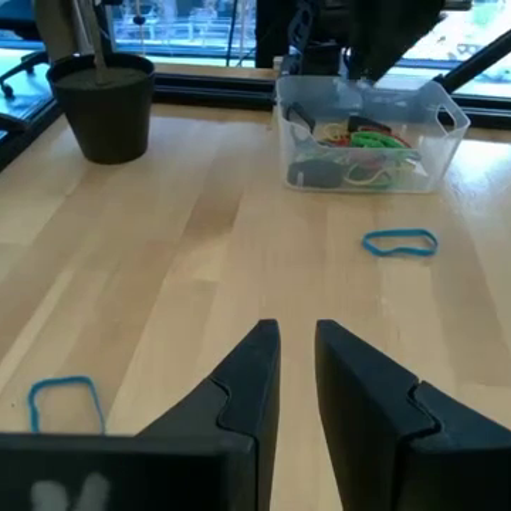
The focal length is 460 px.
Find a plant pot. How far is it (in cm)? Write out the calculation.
Location: (104, 107)
Opposite edges: (62, 112), (150, 105)
Span in the image = sqrt((150 - 62)^2 + (112 - 105)^2) = 88 px
Physical span: about 9.8 cm
Distance = focal length * physical span / span in the image = 460 * 9.8 / 88 = 51.2 cm
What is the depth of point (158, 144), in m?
0.600
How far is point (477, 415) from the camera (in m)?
0.063
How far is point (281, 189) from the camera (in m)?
0.521
